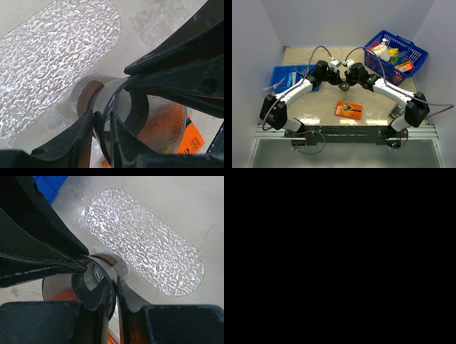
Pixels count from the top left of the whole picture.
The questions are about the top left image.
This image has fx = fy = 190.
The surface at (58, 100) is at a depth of 0.280 m.
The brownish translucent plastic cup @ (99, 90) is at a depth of 0.166 m.
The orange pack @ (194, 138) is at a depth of 0.337 m.
